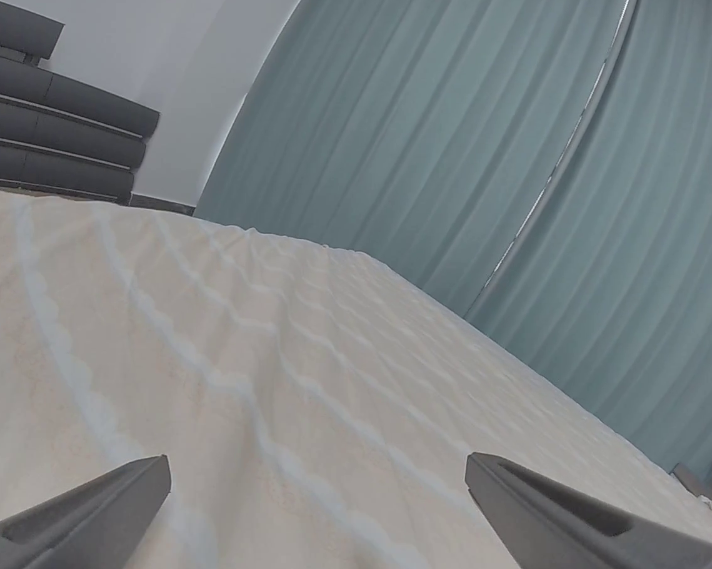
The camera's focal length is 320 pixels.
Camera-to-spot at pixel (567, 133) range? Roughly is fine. 1.2 m
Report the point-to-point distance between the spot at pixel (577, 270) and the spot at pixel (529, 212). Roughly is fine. 0.3 m
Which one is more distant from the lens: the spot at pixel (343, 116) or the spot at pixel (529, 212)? the spot at pixel (343, 116)
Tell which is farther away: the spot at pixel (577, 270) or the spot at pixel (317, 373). the spot at pixel (577, 270)
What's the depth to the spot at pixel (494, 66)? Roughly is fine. 1.3 m
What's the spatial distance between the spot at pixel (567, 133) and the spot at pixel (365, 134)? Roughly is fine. 0.9 m
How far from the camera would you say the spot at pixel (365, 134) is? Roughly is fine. 1.5 m
